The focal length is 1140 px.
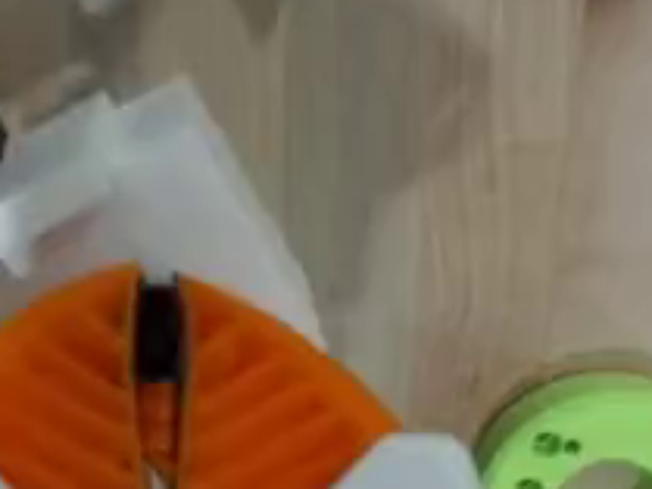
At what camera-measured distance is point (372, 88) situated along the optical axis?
1.228 feet

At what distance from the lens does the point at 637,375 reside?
422mm

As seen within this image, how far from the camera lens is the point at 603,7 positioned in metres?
0.374

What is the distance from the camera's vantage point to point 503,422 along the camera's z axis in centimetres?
41.8

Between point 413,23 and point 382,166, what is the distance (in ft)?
0.156

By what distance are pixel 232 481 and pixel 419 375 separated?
263 mm

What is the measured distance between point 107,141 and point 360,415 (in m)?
0.060

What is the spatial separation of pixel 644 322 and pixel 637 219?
39 millimetres

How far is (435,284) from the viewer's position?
0.403m

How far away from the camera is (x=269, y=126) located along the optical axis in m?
0.375

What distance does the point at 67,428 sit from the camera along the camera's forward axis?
0.533 ft

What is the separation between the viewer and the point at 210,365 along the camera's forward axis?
0.175 meters

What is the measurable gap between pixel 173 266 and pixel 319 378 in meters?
0.036

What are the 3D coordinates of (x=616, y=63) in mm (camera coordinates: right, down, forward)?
(89, -57, 382)

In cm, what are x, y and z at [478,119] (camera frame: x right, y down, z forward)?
(4.8, -4.0, 38.3)

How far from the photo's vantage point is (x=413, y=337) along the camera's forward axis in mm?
410

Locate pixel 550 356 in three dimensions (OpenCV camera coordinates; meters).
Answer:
(0.077, 0.040, 0.419)
